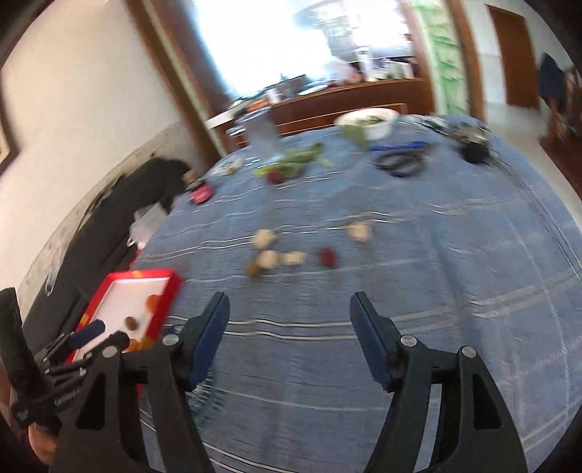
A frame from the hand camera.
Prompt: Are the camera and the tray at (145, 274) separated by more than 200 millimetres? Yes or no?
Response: yes

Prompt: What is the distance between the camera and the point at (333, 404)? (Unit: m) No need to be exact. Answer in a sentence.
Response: The camera is separated from the point at (333, 404) by 0.15 metres.

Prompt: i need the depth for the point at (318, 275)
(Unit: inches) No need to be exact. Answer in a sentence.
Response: Along the camera's viewing axis, the point at (318, 275) is 10 inches out.

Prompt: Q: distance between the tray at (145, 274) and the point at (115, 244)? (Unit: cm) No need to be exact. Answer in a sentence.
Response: Going straight from the tray at (145, 274) to the point at (115, 244) covers 89 centimetres.

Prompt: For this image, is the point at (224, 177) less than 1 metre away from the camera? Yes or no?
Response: yes

